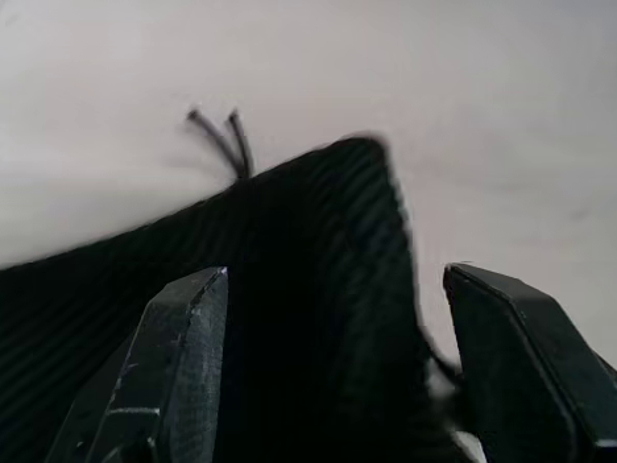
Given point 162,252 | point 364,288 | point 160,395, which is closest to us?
point 160,395

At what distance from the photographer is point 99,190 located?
14.4 cm

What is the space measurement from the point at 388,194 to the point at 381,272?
2.2cm

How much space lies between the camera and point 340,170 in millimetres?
114

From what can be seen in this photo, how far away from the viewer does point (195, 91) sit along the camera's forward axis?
156 millimetres

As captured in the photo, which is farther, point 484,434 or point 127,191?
point 127,191

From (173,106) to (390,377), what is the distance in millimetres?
104

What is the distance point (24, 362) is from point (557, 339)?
111 mm

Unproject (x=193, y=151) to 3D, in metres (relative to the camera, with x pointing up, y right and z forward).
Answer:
(0.023, -0.033, 0.147)

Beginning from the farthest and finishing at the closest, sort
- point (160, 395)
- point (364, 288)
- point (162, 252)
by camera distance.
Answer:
point (162, 252)
point (364, 288)
point (160, 395)

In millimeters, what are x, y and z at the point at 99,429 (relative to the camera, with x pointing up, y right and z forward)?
(-23, -24, 59)

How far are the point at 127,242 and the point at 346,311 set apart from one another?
7.0cm

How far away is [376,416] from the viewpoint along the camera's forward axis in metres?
0.091

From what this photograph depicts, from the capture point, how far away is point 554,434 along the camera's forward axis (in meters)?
0.063

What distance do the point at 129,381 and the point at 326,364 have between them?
0.040m

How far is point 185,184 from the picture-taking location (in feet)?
0.468

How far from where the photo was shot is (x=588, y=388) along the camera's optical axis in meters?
0.063

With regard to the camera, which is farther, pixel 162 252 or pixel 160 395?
pixel 162 252

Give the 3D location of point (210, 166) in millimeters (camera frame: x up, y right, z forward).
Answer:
(18, -27, 144)

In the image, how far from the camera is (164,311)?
75 mm

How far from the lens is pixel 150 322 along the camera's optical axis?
7.3cm

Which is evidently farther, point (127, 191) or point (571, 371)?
point (127, 191)

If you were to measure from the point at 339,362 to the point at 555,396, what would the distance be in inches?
1.53
